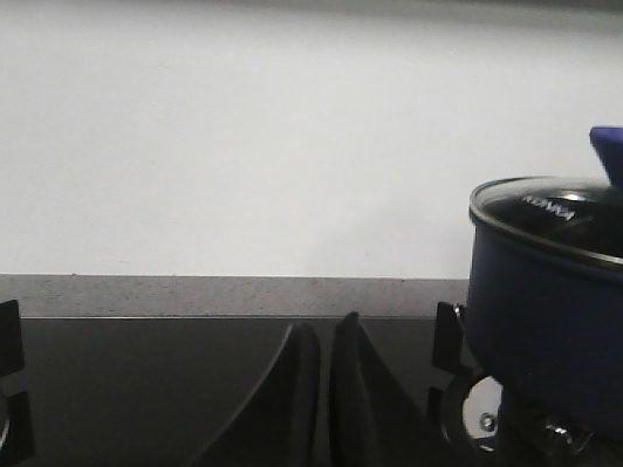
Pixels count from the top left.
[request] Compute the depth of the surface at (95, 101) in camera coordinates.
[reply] 511 millimetres.
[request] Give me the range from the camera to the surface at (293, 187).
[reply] 554 millimetres.
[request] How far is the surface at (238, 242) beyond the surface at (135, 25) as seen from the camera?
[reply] 77 millimetres.
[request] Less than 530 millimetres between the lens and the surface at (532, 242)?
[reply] Yes.
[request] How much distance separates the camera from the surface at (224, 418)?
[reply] 376 millimetres.
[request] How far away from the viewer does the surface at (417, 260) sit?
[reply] 591 millimetres.
